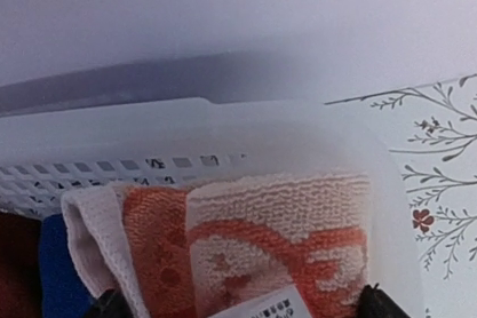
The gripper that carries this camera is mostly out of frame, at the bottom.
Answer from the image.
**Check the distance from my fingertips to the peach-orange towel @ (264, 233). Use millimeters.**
25 mm

